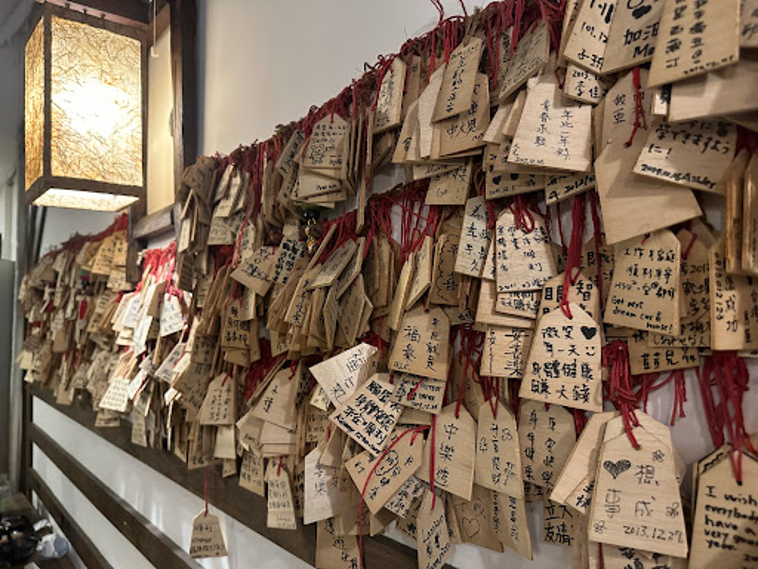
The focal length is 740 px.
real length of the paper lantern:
11.0 inches
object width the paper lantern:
6.8 inches
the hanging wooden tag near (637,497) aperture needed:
2.3 inches
